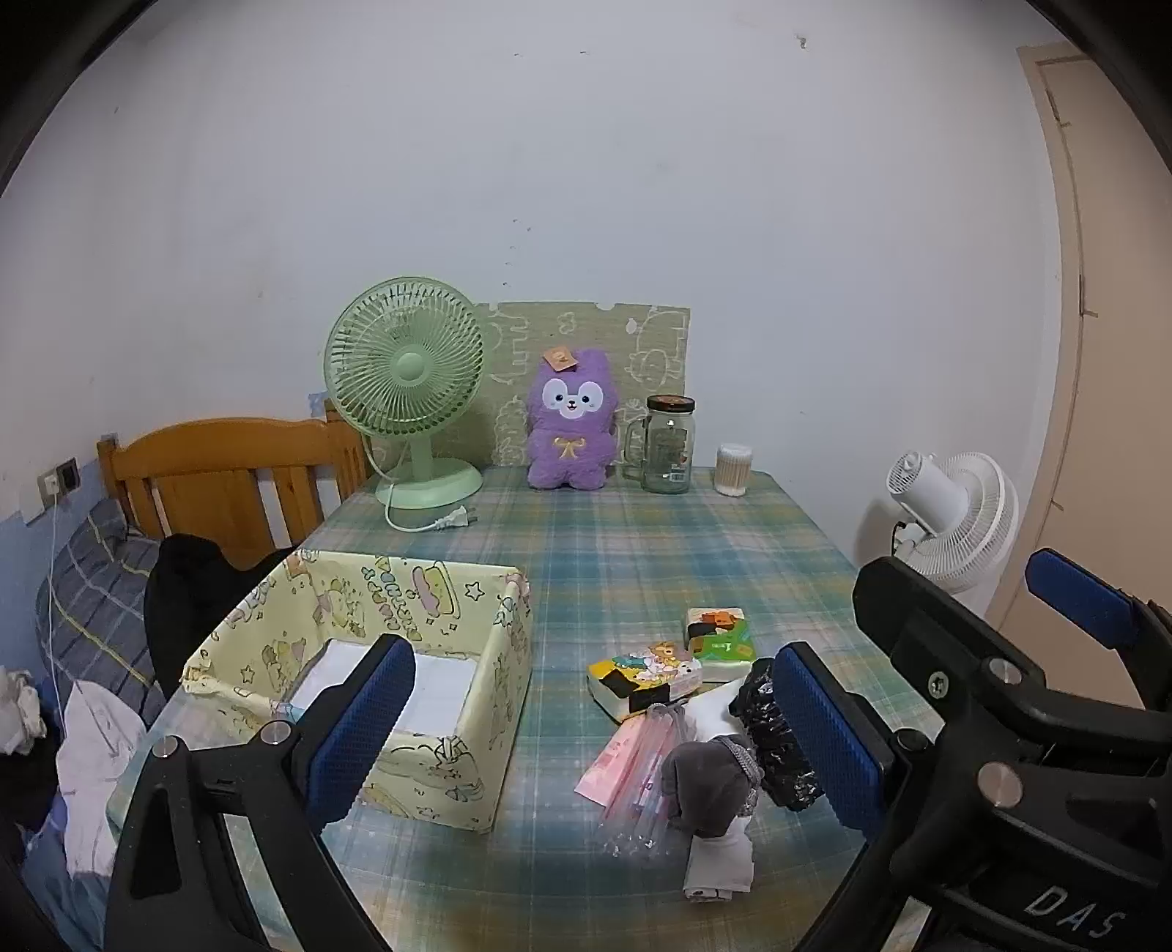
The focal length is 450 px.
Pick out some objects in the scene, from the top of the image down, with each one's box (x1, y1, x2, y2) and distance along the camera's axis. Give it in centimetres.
green electric fan: [324, 277, 485, 513]; 48.7 cm
purple plush toy: [527, 349, 618, 490]; 65.5 cm
glass mason jar: [623, 395, 695, 494]; 66.6 cm
cotton swab container: [713, 444, 752, 497]; 66.4 cm
white electric fan: [887, 451, 1019, 593]; 60.8 cm
yellow fabric storage box: [182, 549, 533, 831]; 23.5 cm
black plastic bag: [728, 658, 823, 811]; 22.5 cm

